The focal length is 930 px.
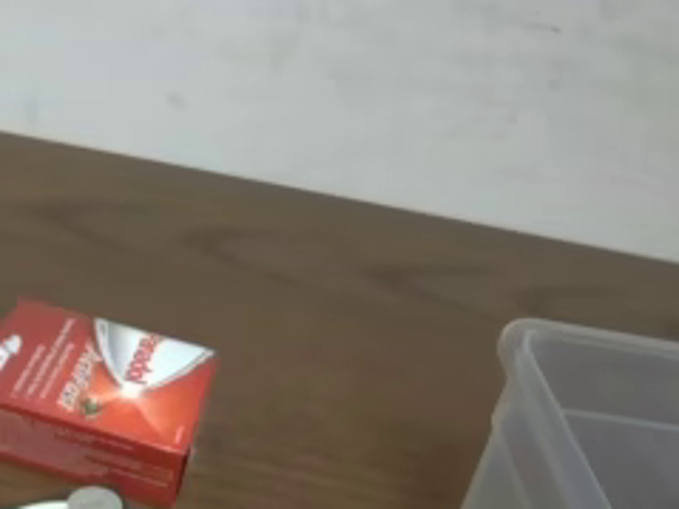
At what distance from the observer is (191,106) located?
0.596 meters

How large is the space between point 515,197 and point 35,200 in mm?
325

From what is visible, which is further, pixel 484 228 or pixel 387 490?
pixel 484 228

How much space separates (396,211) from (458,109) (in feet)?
0.260

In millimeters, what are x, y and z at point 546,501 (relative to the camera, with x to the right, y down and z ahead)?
(60, 72, 271)

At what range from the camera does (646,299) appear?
0.627 metres

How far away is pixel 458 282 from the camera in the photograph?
1.875 feet

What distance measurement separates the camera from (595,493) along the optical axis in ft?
0.836

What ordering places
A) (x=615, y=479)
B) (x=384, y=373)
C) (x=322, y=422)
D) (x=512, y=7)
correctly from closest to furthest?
1. (x=615, y=479)
2. (x=322, y=422)
3. (x=384, y=373)
4. (x=512, y=7)

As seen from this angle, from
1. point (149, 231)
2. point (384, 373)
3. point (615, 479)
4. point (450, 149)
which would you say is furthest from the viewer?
point (450, 149)

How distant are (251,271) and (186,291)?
4.9 cm

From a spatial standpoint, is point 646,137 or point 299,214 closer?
point 299,214

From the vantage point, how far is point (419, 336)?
1.647 feet

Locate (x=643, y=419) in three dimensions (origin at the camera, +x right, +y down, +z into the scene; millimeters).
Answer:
(107, 59, 337)

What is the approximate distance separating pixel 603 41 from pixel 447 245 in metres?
0.161

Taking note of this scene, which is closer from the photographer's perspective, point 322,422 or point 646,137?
point 322,422

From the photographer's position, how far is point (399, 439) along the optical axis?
0.416 m

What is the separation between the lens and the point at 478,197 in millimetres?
653

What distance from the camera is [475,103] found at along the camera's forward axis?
0.620 metres

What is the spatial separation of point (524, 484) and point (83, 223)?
1.026 ft

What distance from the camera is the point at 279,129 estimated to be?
2.005 ft

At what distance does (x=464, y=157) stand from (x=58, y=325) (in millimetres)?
349

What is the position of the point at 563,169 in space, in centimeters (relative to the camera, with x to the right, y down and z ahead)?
(15.0, -5.7, 65.0)
